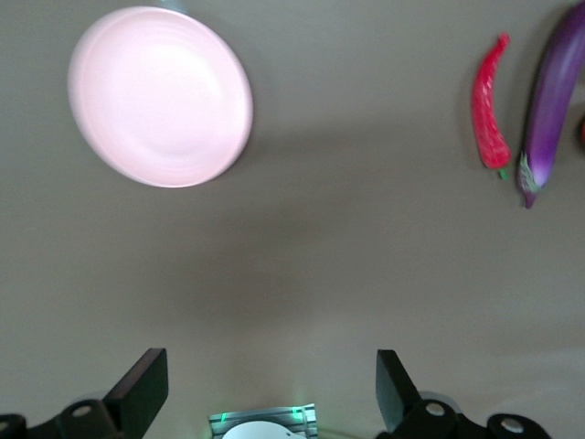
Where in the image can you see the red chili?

(488, 109)

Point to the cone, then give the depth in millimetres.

Cone not found.

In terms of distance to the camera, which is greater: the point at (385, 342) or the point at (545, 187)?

The point at (385, 342).

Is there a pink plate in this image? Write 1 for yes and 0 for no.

1

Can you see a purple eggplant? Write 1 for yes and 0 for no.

1

